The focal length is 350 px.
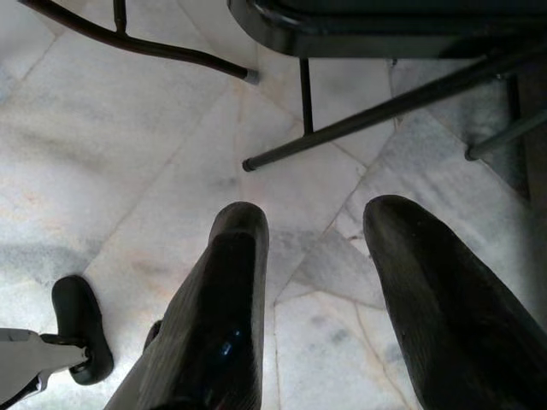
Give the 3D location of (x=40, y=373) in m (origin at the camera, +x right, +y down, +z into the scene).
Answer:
(-0.316, 0.234, 0.468)

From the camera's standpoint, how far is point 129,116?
64.7 centimetres

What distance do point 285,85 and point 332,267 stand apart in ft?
1.19

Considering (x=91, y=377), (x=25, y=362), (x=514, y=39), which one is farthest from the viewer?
(x=91, y=377)

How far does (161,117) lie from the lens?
649mm

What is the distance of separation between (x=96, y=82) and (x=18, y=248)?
33.9 centimetres

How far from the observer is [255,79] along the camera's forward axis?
2.190 feet

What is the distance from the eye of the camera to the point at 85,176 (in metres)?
0.64

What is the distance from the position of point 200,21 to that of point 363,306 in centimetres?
62.9

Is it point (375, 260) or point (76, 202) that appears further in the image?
point (76, 202)

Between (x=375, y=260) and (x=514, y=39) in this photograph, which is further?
(x=514, y=39)

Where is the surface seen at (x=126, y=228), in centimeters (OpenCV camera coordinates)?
(-27.7, 5.1, 64.7)

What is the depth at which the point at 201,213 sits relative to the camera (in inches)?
25.92

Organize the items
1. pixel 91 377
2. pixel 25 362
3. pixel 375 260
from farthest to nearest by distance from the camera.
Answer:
1. pixel 91 377
2. pixel 25 362
3. pixel 375 260

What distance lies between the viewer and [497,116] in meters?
0.70

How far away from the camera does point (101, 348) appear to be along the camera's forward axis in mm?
616

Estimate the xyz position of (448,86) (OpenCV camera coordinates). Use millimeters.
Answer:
(167, -110, 330)

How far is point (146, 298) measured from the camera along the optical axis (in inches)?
25.25

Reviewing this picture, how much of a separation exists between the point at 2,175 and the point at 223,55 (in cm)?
46.8

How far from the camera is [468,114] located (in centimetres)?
69.6

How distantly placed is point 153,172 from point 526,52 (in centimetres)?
56.7

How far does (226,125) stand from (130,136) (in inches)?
7.07

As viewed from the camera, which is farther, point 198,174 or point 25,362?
point 198,174
